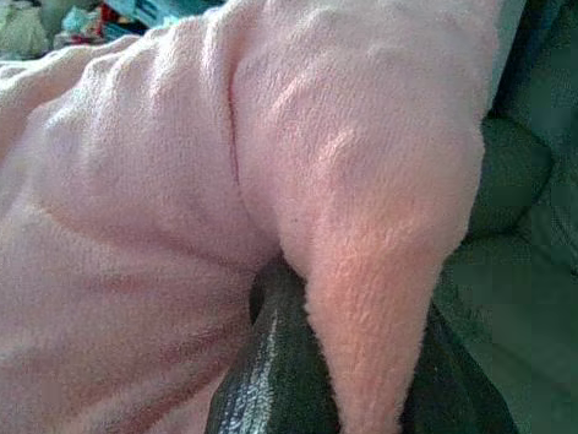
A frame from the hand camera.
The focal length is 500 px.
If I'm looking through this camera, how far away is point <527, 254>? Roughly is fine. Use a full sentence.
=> The camera sees point <527, 254> at a depth of 818 millimeters.
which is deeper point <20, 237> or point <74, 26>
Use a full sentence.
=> Of the pair point <20, 237> and point <74, 26>, the one farther out is point <74, 26>.
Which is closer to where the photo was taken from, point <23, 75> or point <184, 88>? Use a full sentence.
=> Between point <23, 75> and point <184, 88>, the one that comes first in depth is point <184, 88>.
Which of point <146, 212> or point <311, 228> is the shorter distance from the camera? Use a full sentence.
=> Weighing point <146, 212> against point <311, 228> for camera distance, the nearer is point <311, 228>.
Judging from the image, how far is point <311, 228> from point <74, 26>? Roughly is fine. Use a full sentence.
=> Going straight from point <311, 228> to point <74, 26> covers 1494 millimeters.
